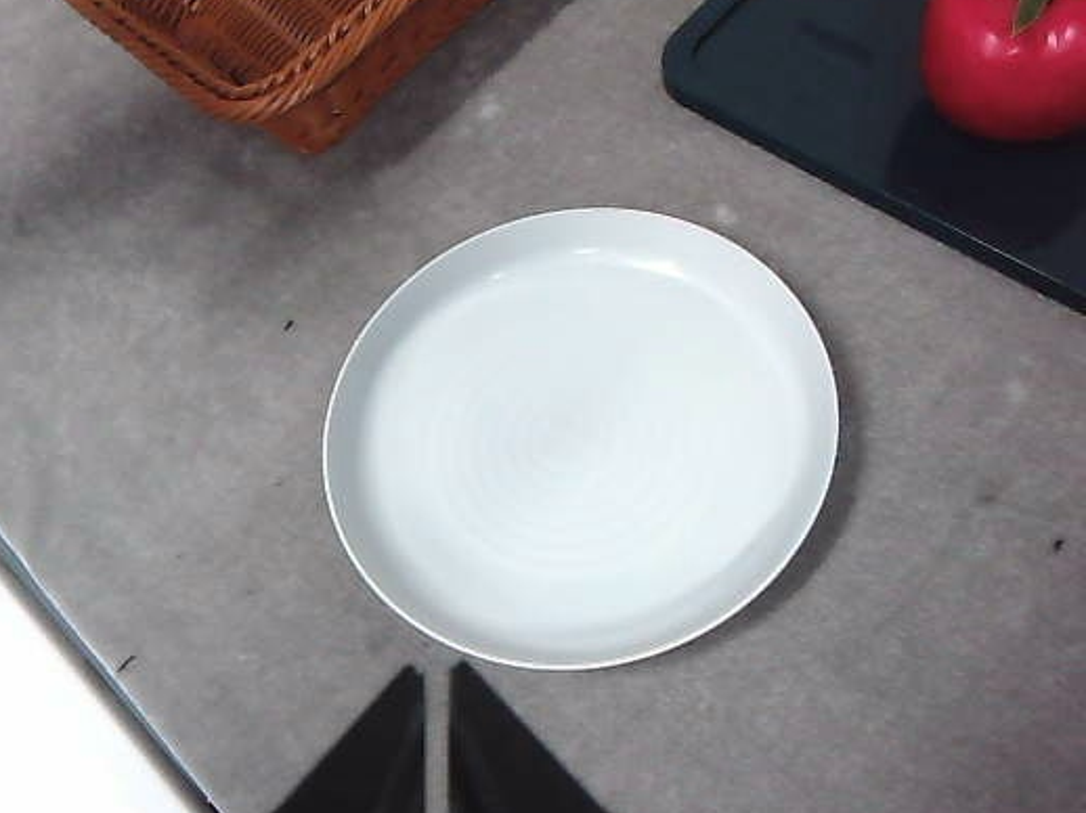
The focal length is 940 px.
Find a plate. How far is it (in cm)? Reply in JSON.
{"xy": [585, 434], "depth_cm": 35.4}
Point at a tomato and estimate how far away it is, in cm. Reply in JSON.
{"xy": [1007, 47], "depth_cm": 31.6}
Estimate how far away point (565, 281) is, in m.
0.384
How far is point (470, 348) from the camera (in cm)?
38.3
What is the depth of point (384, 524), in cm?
35.7
